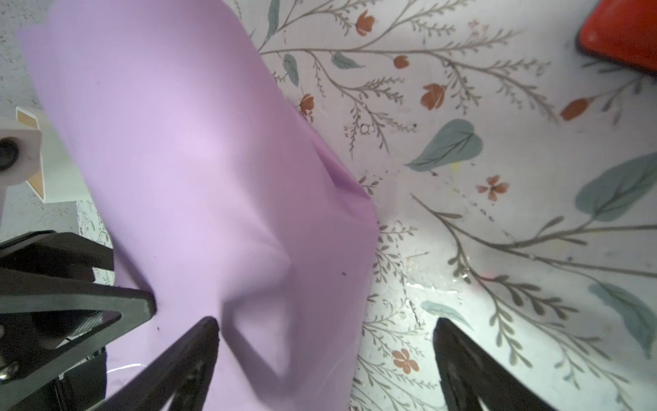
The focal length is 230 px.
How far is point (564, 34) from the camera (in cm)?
8.9
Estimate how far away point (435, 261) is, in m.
0.121
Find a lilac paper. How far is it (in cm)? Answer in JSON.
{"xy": [197, 146], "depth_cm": 7.1}
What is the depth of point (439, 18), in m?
0.110
